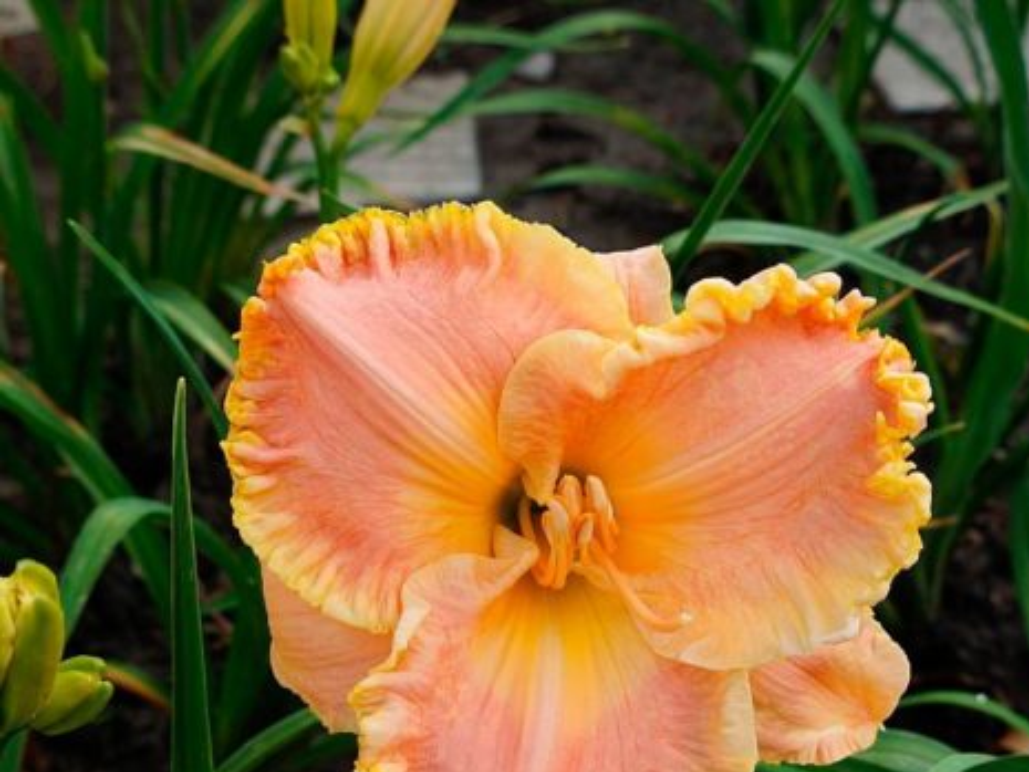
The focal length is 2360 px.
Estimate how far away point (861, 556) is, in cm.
45.1
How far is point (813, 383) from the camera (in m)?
0.45
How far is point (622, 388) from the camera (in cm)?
45.0
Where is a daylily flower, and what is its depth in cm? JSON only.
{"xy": [565, 549], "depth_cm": 46.2}
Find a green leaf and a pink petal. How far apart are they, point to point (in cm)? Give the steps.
Green leaf: pixel (853, 257), depth ~ 59.1 cm
Pink petal: pixel (735, 461), depth ~ 45.8 cm
Difference across the image ~ 6.6 cm
Depth difference = 59.1 - 45.8 = 13.3 cm
Total distance = sqrt(difference across the image**2 + depth difference**2) = sqrt(6.6**2 + 13.3**2) = 14.8 cm
